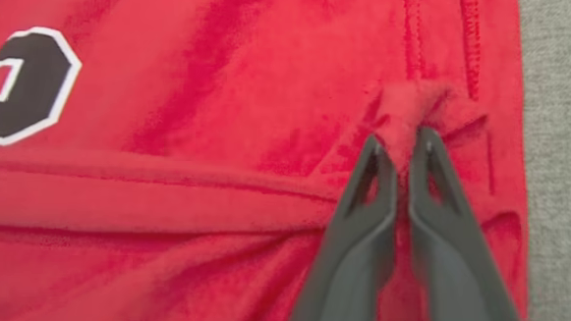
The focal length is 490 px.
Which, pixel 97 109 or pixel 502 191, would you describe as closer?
pixel 502 191

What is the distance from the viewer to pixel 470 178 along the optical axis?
10.8 centimetres

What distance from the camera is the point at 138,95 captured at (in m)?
0.156

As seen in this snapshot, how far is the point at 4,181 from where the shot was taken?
151 mm

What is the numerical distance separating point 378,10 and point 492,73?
1.51 inches

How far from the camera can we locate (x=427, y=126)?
111 millimetres

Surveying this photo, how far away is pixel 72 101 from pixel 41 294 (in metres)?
0.060

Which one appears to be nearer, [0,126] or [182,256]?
[182,256]

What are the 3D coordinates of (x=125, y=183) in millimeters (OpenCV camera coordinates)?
(-41, 5, 138)

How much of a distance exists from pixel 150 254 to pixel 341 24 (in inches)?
3.17

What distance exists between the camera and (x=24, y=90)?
17.7 cm

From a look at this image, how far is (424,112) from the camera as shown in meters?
0.108

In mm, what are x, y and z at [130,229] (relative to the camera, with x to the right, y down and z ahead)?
(-38, 17, 135)

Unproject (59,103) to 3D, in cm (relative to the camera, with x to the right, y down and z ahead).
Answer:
(-7.2, -1.9, 17.2)

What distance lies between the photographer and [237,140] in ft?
0.460

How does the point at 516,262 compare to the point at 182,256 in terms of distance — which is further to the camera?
the point at 182,256

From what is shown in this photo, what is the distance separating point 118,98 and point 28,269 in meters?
0.052

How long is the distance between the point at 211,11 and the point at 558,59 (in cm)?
10.6

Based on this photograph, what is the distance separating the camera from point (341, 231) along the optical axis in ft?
0.264

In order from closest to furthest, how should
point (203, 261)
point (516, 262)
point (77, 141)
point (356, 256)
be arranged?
point (356, 256)
point (516, 262)
point (203, 261)
point (77, 141)

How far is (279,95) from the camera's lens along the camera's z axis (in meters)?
0.140

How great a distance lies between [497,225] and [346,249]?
0.155 ft

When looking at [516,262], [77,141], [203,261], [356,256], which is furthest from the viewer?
[77,141]
